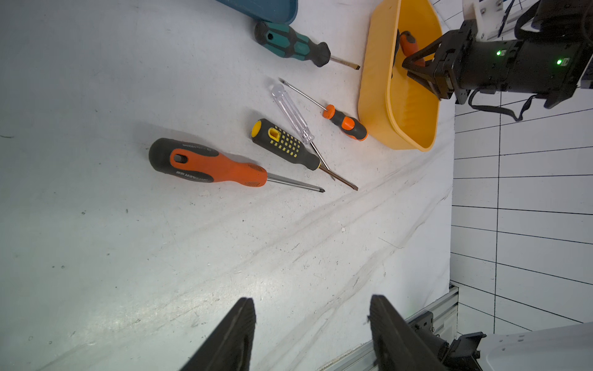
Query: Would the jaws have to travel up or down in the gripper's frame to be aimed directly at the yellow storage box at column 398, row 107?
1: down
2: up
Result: 2
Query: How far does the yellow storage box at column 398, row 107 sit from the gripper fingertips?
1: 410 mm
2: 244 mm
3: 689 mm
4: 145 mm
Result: 1
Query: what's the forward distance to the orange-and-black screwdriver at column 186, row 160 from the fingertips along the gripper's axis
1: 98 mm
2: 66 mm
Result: 1
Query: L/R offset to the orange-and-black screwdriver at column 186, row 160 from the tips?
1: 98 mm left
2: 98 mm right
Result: 1
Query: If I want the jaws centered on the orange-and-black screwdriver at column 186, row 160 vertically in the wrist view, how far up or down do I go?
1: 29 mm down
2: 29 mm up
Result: 2
